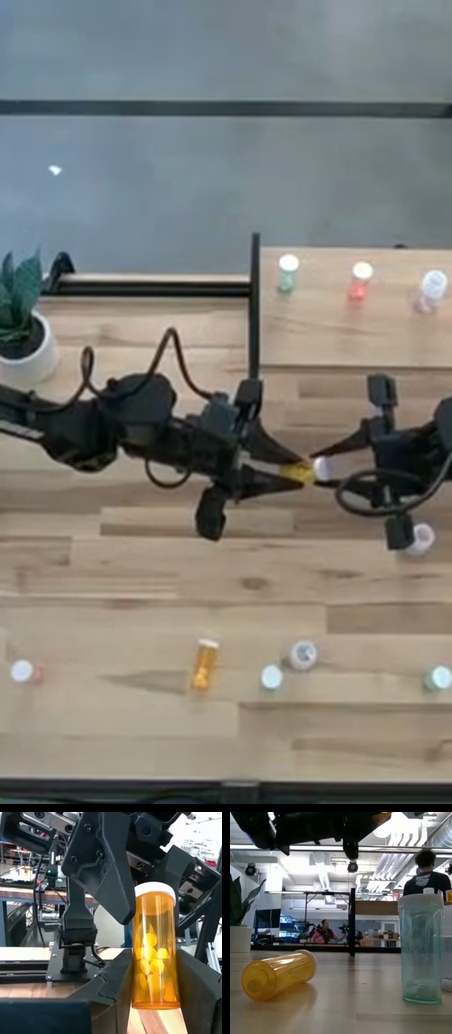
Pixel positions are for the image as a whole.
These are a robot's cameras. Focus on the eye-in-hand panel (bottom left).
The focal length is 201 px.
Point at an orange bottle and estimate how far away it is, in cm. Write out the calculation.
Pixel: (154, 945)
Endpoints: (156, 890), (156, 1009)
Size in the image = 1009 - 890 = 119 px
Actual size ≈ 6.1 cm
Depth = focal length × actual size / size in the image = 201 × 6.1 / 119 = 10.3 cm
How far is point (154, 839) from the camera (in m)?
0.16
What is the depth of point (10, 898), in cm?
129.4
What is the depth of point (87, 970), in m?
0.50
